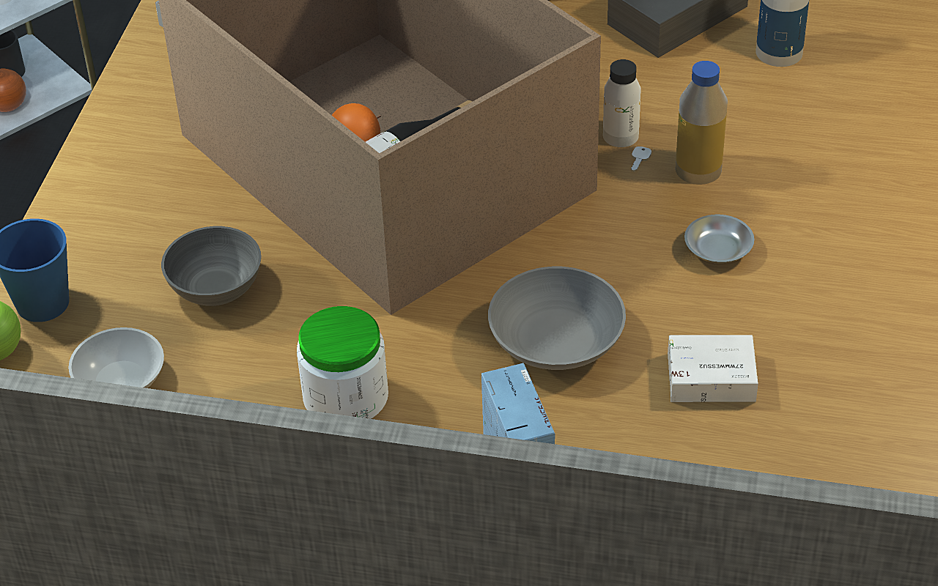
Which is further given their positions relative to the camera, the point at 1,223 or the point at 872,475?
the point at 1,223

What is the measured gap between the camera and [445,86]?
232.4 centimetres

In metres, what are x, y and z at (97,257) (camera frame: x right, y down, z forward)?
(-0.414, -0.040, 2.133)

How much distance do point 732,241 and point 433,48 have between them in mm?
454

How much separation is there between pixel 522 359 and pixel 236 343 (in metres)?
0.311

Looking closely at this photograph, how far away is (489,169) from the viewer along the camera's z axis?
203.1cm

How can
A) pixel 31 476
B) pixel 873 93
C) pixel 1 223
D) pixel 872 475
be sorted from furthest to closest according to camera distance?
1. pixel 1 223
2. pixel 873 93
3. pixel 872 475
4. pixel 31 476

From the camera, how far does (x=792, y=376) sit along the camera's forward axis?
1.977 metres

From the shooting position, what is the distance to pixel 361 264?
6.737 feet

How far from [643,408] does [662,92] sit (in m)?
0.509

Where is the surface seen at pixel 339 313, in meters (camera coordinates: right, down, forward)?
(-0.130, 0.021, 1.926)

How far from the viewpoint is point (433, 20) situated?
2279 mm

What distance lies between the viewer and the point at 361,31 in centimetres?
237.7

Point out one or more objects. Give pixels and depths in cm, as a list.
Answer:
- bowl (118, 357): 201.5 cm

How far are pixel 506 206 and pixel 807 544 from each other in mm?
762

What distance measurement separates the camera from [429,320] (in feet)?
6.724

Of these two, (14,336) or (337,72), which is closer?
(14,336)

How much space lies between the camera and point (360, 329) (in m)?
1.910
